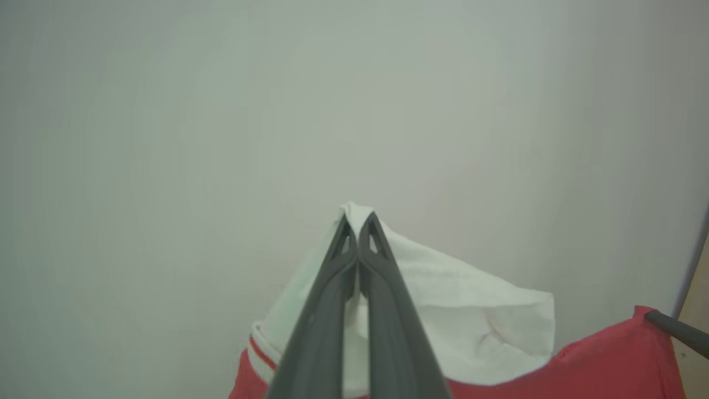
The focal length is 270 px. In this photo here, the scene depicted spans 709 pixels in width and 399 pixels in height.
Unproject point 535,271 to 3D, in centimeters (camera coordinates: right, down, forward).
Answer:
(39.6, 13.4, 58.1)

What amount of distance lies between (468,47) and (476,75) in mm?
47

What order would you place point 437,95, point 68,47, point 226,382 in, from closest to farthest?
point 68,47, point 226,382, point 437,95

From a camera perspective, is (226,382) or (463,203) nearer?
(226,382)

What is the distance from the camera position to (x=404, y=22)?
1.359 feet

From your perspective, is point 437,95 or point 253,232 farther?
point 437,95

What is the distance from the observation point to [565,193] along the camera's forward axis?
1.854 feet

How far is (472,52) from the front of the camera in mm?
457

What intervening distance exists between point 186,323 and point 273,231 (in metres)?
0.16

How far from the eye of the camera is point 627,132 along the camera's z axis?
1.924 feet

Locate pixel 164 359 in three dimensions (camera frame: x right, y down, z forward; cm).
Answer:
(-24.4, 19.0, 32.9)

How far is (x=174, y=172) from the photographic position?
1.041 ft

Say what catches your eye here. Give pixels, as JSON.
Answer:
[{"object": "garment", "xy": [455, 311]}]

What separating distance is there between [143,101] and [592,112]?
0.80m

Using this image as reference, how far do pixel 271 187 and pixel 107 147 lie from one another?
18.7 centimetres

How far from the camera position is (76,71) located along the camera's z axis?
278mm

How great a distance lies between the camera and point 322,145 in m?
0.39

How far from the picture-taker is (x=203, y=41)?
0.32 m
